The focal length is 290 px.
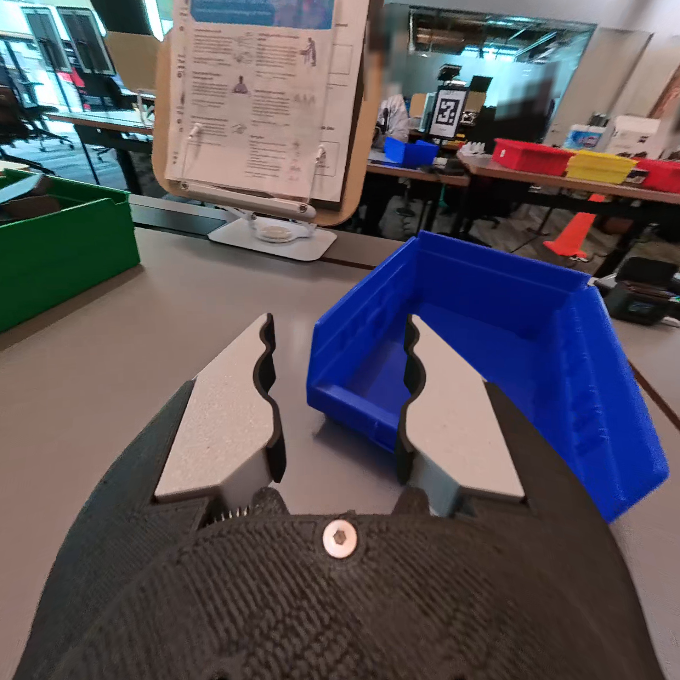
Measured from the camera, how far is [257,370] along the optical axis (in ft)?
0.308

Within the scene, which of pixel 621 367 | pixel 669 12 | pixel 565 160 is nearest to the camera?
pixel 621 367

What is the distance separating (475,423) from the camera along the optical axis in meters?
0.076

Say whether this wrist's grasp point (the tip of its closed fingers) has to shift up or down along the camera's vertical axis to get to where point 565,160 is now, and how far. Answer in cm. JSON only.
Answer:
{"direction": "up", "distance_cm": 87.2}

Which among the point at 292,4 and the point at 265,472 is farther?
the point at 292,4

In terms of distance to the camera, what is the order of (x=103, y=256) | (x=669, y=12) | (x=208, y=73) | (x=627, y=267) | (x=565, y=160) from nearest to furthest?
(x=103, y=256), (x=208, y=73), (x=627, y=267), (x=565, y=160), (x=669, y=12)

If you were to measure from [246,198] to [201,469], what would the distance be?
1.467 ft

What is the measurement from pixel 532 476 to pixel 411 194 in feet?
5.783

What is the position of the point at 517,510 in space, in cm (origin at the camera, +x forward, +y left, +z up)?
(5.8, -3.6, -3.4)

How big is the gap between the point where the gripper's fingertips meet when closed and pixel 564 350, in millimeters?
278

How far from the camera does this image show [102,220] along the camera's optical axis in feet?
1.215

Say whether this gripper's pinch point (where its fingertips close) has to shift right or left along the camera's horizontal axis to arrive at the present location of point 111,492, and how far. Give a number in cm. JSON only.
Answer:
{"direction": "left", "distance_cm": 4.8}

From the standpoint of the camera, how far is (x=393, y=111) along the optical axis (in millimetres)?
1928

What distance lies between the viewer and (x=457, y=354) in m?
0.101

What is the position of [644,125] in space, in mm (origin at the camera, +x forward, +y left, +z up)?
(1610, -1718, 1210)

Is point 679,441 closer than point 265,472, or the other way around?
point 265,472

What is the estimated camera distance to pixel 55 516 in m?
0.189

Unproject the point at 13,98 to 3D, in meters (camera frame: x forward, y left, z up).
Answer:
(2.427, 2.776, 2.056)

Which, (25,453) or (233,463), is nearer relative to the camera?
(233,463)

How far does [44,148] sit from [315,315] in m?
5.907

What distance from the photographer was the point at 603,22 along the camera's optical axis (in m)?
4.594

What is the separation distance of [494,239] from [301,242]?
307.5 centimetres

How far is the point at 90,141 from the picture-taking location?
175.6 cm

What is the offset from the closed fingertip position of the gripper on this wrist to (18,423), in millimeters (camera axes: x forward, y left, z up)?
(83, 265, -83)

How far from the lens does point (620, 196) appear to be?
4.774 ft

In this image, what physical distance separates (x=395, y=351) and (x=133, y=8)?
2107 mm

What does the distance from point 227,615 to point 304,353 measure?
0.975 ft
